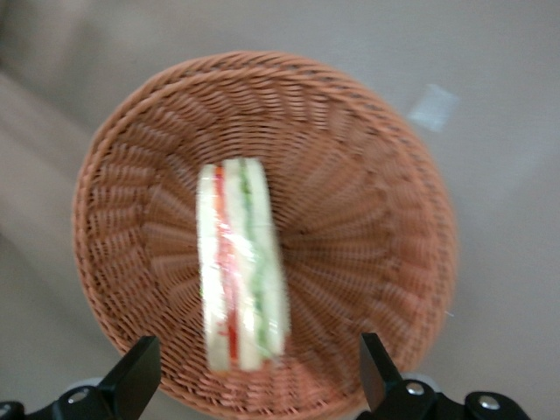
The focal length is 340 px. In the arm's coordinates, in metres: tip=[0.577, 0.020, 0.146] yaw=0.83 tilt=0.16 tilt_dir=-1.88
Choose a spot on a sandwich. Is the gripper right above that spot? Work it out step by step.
Sandwich: at (238, 270)
Where the gripper would land: (275, 277)
Offset right in the picture ≈ -0.023 m
Offset up in the picture ≈ 0.006 m
Picture right, in the arm's axes = (cos(yaw), sin(yaw)) = (cos(0.83), sin(0.83)) = (0.675, 0.738)
Picture up, in the arm's axes = (-sin(yaw), cos(yaw)) = (-0.738, 0.675)
Move = offset right * picture right + offset up * picture up = -0.023 * (0.675, 0.738) + 0.006 * (-0.738, 0.675) = (-0.020, -0.013) m
Goal = tip + move = (0.577, 0.020) + (-0.020, -0.013) = (0.557, 0.007) m
Distance to move = sqrt((-0.020)^2 + (-0.013)^2) = 0.024 m
Lined up (within 0.02 m)? 0.024 >= 0.02, so no
